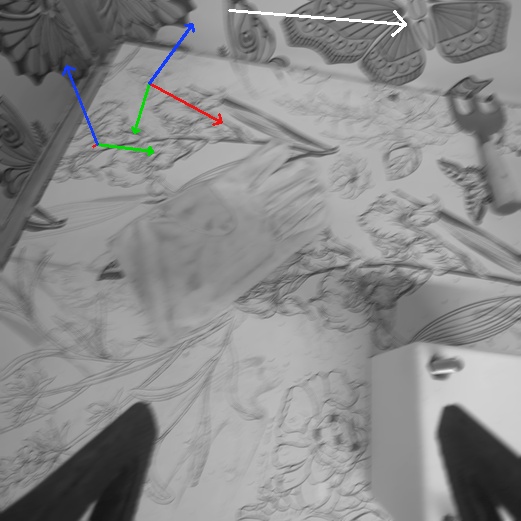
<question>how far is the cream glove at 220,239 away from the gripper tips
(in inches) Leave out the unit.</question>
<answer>10.0</answer>
